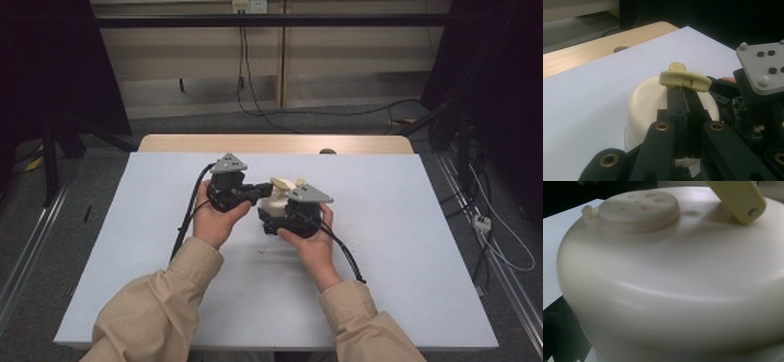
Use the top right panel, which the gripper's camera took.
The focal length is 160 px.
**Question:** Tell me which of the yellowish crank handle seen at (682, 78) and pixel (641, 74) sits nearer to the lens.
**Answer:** The yellowish crank handle seen at (682, 78).

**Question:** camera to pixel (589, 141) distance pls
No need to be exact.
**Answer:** 218 mm.

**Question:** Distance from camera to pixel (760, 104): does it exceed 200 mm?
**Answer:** No.

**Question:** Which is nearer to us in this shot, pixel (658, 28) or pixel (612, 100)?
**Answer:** Pixel (612, 100).

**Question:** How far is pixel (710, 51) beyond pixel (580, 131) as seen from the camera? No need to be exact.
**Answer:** 225 mm.

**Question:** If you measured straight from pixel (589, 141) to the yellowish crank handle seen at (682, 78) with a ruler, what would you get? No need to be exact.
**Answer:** 177 mm.

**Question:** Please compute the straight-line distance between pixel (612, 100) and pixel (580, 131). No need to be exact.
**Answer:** 69 mm.

